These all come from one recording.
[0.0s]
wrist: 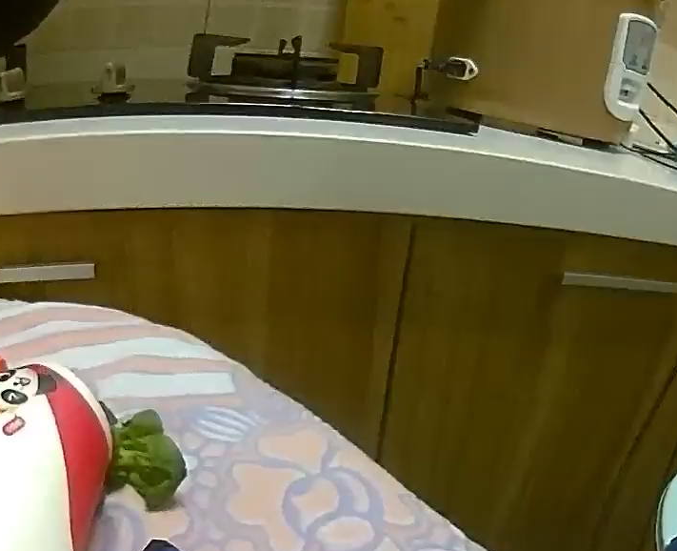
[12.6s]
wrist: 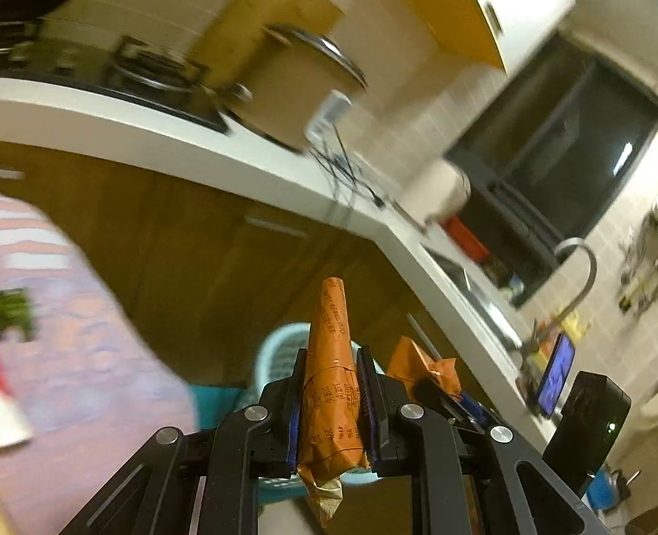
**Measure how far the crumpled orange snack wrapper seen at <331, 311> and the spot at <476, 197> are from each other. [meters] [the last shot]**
1.177 m.

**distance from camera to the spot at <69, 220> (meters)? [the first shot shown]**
0.366 m.

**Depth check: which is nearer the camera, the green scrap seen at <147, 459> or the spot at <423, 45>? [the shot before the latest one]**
The green scrap seen at <147, 459>.

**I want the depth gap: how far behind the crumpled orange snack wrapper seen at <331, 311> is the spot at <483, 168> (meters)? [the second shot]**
0.951 m.

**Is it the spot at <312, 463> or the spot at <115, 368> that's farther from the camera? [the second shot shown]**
The spot at <115, 368>.

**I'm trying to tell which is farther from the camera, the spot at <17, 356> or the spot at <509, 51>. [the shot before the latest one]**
The spot at <509, 51>.

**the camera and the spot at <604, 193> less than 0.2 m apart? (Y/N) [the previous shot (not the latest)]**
N.

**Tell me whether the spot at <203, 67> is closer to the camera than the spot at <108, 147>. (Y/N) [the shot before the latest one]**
N.

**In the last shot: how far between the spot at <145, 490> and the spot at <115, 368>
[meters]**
0.184 m.

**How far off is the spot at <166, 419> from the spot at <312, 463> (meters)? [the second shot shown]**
0.179 m.

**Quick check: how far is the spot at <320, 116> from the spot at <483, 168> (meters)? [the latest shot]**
0.869 m.

